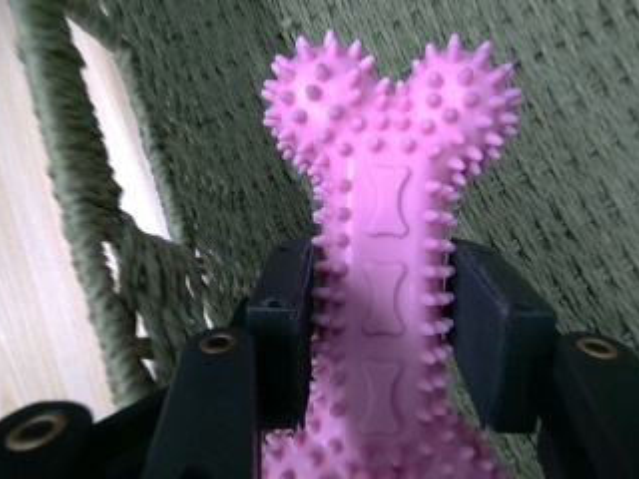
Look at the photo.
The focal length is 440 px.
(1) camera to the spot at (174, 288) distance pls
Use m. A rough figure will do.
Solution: 0.12 meters
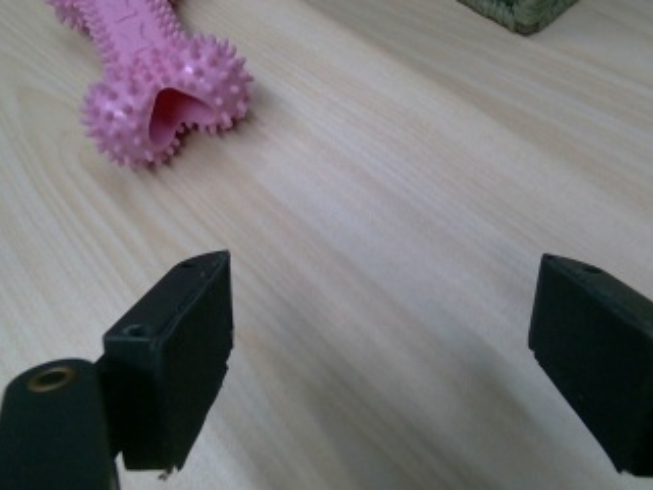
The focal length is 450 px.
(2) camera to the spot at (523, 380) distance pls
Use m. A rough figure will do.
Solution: 0.12 meters
